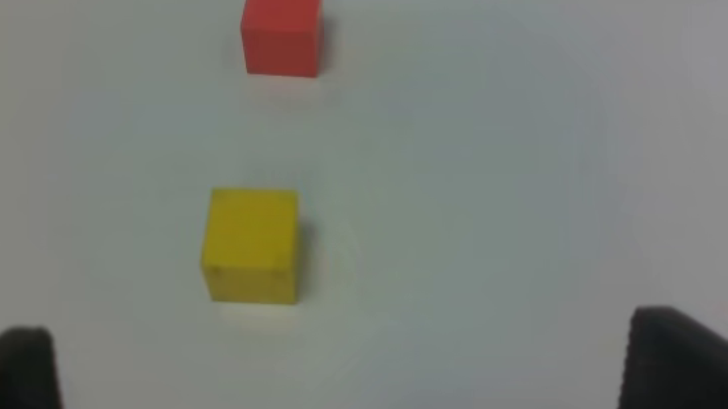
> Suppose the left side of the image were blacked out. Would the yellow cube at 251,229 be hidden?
yes
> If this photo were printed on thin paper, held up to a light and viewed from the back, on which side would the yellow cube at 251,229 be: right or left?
right
